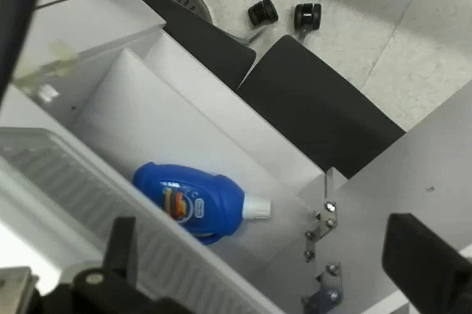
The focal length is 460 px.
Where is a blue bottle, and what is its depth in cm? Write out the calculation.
Pixel: (204, 200)
Opposite edges: (140, 167), (240, 224)
Span in the image = √((240 - 140)² + (224 - 167)²) = 115 px
Actual span ≈ 10.8 cm
Depth = focal length · actual span / span in the image = 460 · 10.8 / 115 = 43.2 cm
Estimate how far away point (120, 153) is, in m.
0.455
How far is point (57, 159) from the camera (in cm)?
22.1
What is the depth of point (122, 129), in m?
0.445
